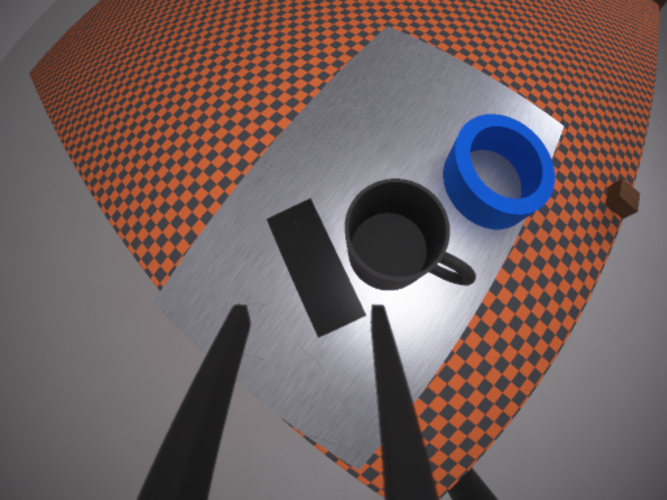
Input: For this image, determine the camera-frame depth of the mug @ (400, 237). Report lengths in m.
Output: 0.296 m
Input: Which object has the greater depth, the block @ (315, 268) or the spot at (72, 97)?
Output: the spot at (72, 97)
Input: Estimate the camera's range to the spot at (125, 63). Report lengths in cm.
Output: 40.0 cm
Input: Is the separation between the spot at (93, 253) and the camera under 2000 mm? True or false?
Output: true
